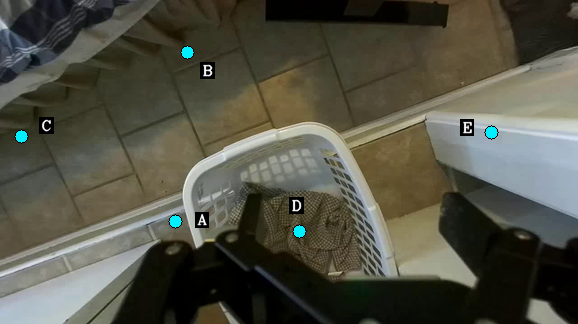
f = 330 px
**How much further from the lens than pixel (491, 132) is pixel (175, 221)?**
14.5in

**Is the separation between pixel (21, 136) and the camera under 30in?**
nope

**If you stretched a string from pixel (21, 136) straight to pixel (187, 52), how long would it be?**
24.9in

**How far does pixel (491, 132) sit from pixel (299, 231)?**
20.3in

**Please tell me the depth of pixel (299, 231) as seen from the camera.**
35.8in

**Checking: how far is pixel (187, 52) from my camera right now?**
40.8in

